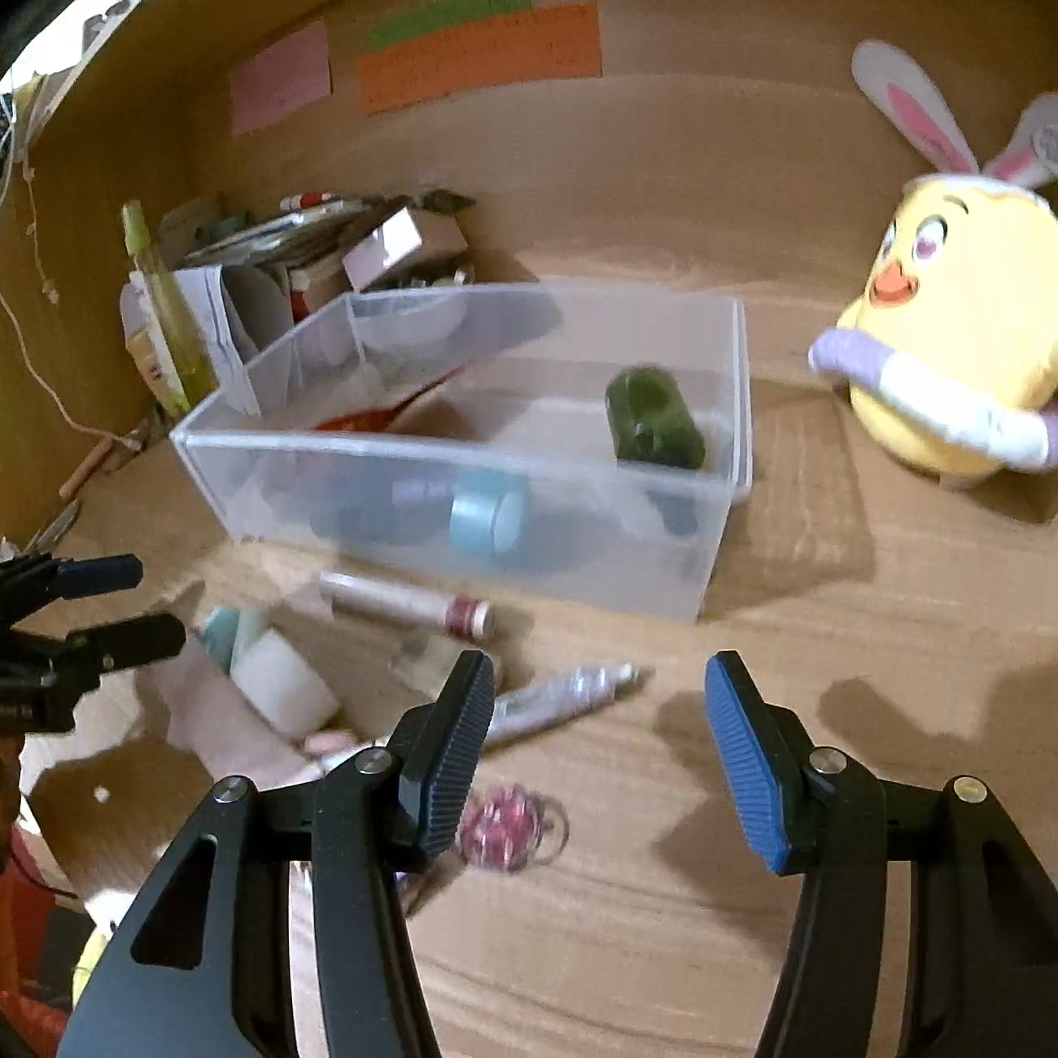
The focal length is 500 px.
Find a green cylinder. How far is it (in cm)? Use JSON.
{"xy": [654, 420], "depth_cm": 22.0}
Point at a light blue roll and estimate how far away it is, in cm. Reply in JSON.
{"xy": [487, 518], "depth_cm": 17.5}
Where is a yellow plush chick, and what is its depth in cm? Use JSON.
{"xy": [972, 343], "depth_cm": 16.8}
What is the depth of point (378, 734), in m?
0.16
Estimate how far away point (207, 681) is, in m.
0.15
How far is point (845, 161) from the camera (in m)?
0.23
